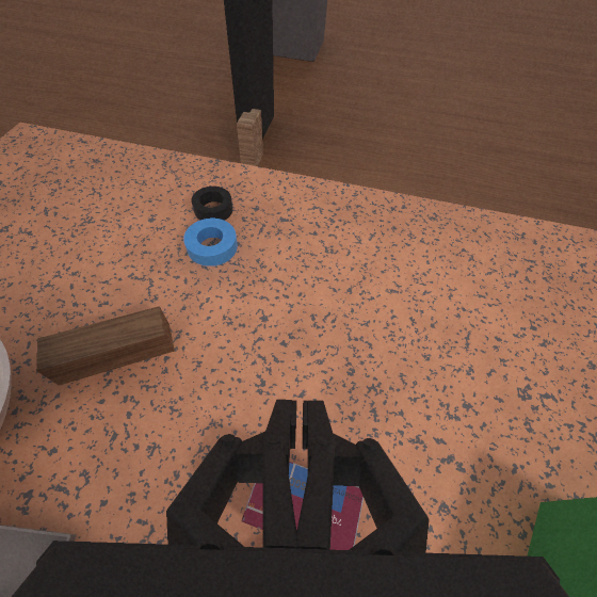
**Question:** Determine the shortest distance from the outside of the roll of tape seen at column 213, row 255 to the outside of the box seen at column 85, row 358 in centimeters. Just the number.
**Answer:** 9

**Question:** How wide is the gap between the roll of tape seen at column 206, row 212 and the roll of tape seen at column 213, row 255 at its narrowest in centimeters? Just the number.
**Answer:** 1

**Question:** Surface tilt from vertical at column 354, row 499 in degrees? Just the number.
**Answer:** 90

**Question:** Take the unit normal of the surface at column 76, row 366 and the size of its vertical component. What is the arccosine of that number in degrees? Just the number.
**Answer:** 89

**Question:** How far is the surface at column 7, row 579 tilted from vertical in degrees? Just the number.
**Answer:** 90

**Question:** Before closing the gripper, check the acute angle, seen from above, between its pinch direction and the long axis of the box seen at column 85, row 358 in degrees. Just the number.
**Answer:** 22

